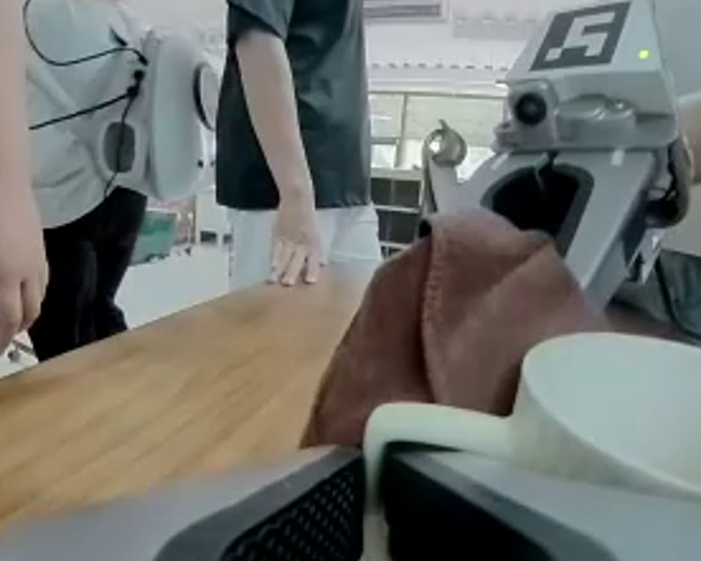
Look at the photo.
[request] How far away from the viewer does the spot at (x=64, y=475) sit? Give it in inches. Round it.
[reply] That's 6 in.
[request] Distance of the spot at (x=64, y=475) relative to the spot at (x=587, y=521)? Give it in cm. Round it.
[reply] 20 cm or so.
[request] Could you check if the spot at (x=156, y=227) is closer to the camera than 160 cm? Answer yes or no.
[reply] no
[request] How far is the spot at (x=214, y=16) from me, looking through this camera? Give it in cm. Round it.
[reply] Depth: 296 cm.
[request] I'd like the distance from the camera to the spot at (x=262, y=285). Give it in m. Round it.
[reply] 0.51 m from the camera.
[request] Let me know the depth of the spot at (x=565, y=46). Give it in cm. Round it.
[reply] It's roughly 17 cm from the lens.
